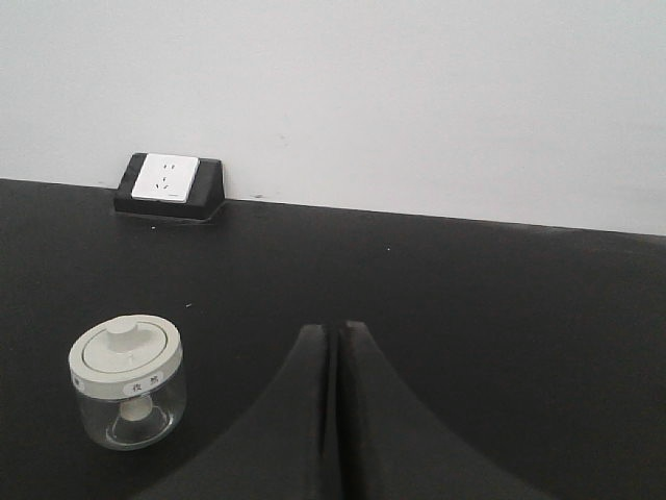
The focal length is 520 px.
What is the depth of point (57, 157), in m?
0.88
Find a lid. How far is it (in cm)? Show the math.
Position in the image: (128, 354)
Endpoints: (118, 317), (132, 395)
Size in pixels = sqrt((132 - 118)^2 + (395 - 317)^2) = 79 px
Physical size: about 6.1 cm
Depth = focal length * physical size / size in pixels = 520 * 6.1 / 79 = 40.2 cm
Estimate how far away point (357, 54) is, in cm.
74.0
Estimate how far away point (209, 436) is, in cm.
43.2
